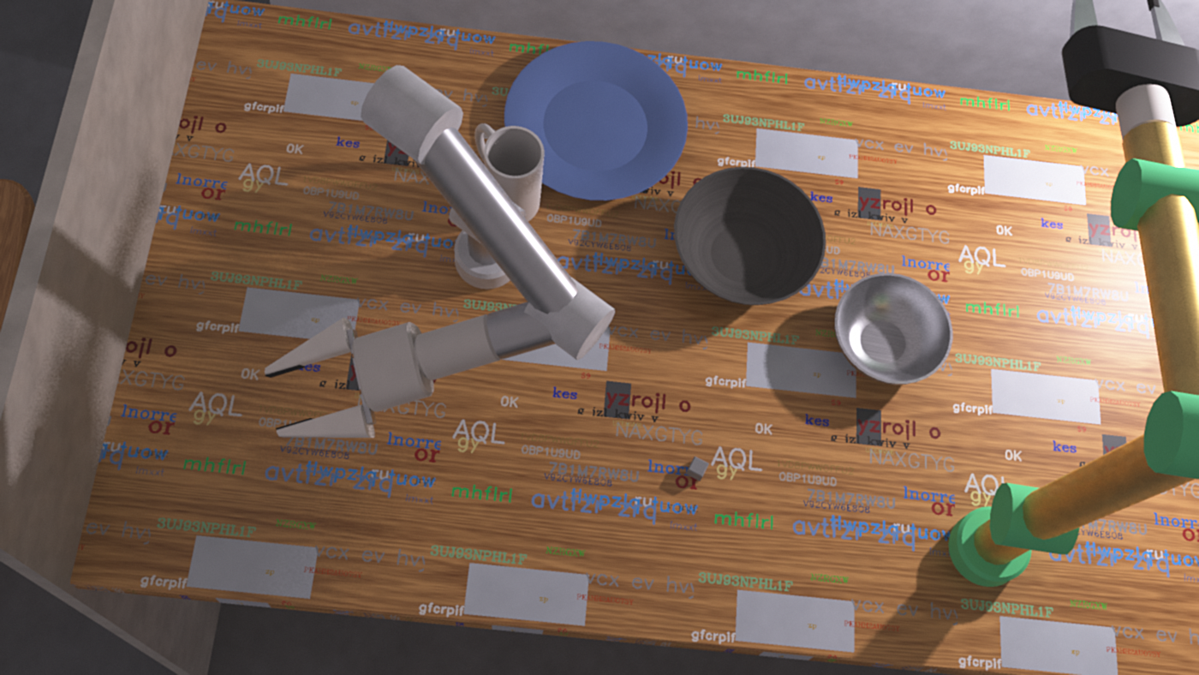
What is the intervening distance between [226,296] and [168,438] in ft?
0.566

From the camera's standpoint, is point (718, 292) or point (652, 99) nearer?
point (718, 292)

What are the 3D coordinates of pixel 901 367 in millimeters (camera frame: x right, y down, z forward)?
(346, 35, 1493)

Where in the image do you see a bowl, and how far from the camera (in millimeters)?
(893, 329), 1512 millimeters

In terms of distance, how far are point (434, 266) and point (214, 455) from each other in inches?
12.63

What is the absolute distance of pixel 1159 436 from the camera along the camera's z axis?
0.987 metres

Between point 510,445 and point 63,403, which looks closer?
point 63,403

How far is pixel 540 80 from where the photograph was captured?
1588 millimetres

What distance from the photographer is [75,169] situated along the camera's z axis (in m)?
1.221

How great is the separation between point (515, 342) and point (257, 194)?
51.3 cm

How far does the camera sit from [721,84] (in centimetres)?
162.3

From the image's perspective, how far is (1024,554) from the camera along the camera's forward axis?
1.391 metres

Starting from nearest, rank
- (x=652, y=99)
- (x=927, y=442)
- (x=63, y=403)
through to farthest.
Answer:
(x=63, y=403) < (x=927, y=442) < (x=652, y=99)

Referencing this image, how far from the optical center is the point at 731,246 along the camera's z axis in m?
1.535

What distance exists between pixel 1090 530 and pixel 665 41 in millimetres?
995

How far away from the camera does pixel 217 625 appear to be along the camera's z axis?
6.659 feet

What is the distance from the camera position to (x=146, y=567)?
1.342 m

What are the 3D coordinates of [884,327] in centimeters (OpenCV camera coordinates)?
(33.0, -1.1, 151.2)
